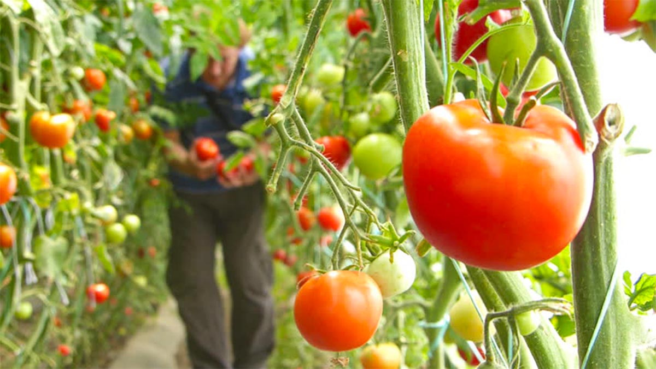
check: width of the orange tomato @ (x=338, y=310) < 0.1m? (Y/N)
Y
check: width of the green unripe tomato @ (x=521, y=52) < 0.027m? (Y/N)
N
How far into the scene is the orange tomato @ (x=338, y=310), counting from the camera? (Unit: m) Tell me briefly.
Measured from the camera, the orange tomato @ (x=338, y=310) is 0.583m away.
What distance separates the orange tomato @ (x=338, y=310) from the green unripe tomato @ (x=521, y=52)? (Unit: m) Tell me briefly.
The real-world distance between the orange tomato @ (x=338, y=310) and the green unripe tomato @ (x=521, y=52) is approximately 0.206m.
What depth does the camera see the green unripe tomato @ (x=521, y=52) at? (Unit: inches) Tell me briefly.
The distance between the lens and the green unripe tomato @ (x=521, y=52) is 23.4in.
